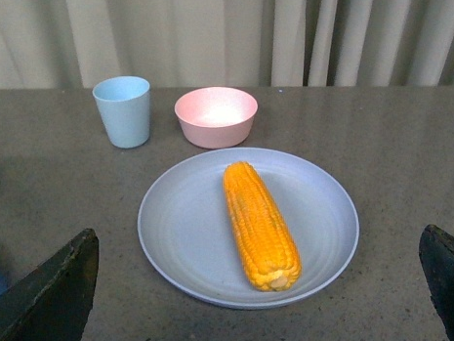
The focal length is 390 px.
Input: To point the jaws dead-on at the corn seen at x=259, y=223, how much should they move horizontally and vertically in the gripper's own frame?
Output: 0.9 inches to the right; 6.6 inches down.
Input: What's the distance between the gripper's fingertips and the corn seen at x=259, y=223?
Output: Approximately 10.3 inches.
